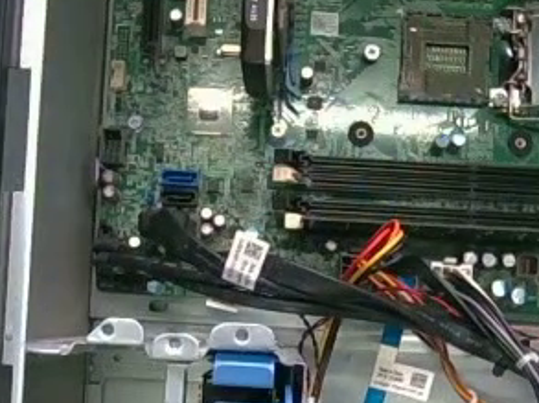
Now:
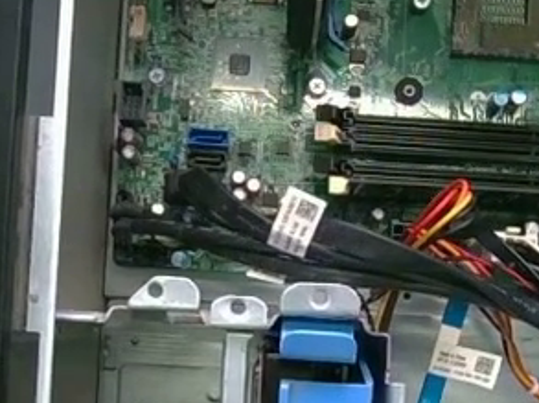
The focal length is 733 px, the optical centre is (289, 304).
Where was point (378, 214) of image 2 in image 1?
[330, 246]
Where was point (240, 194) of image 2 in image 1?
[206, 228]
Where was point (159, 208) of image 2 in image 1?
[135, 241]
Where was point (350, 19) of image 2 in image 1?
[306, 71]
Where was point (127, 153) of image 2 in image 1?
[108, 192]
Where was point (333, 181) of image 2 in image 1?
[289, 217]
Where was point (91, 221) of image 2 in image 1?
[73, 257]
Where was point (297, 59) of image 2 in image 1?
[260, 106]
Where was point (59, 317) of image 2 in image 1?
[30, 351]
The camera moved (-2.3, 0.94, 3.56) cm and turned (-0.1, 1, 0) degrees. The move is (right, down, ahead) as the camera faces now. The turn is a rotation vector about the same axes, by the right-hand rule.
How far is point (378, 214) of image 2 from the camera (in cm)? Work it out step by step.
In image 1: (330, 246)
Lens distortion: small
Without the rotation = (330, 246) rotated by (0.1, -1, 0) degrees = (317, 245)
Parallax in x = 317 - 378 = -61 px
Pixels from centre = 317 - 289 = 28 px
Depth = (focal length × move right - pixels from centre × move ahead) / parallax = (733 × (-2.3) - 28 × 3.56) / (-61) = (-1685.9 - 99.68) / (-61) = -1785.58 / (-61) = 29.3 cm
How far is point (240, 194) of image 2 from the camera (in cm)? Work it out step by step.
In image 1: (206, 228)
Lens distortion: small
Without the rotation = (206, 228) rotated by (0.1, -1, 0) degrees = (193, 227)
Parallax in x = 193 - 240 = -47 px
Pixels from centre = 193 - 289 = -96 px
Depth = (focal length × move right - pixels from centre × move ahead) / parallax = (733 × (-2.3) - (-96) × 3.56) / (-47) = (-1685.9 - (-341.76)) / (-47) = -1344.14 / (-47) = 28.6 cm
